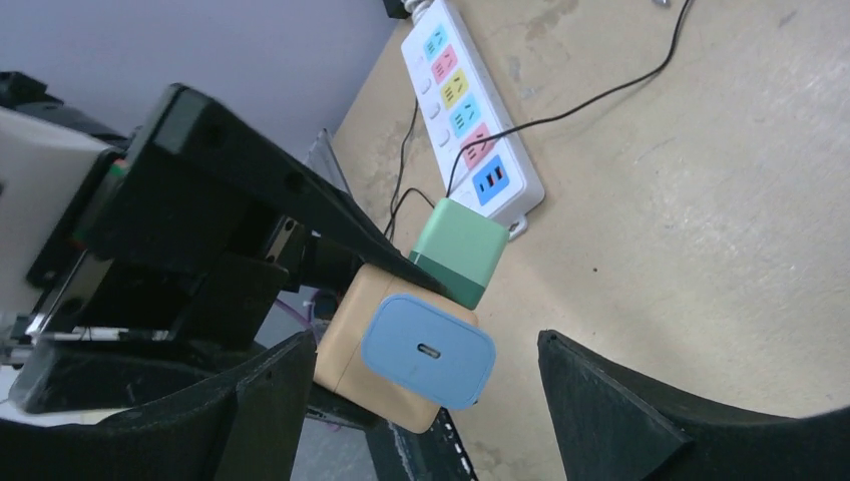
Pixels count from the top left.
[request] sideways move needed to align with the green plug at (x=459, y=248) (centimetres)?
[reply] right: 1.5 centimetres
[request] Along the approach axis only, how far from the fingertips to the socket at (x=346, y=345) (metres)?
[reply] 0.010 metres
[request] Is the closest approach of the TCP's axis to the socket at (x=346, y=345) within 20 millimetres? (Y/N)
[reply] N
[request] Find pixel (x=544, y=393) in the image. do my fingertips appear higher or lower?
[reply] higher
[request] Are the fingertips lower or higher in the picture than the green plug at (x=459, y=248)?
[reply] lower
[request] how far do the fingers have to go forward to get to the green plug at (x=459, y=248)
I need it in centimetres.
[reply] 6.1 centimetres
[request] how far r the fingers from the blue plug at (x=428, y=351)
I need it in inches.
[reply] 0.4 inches
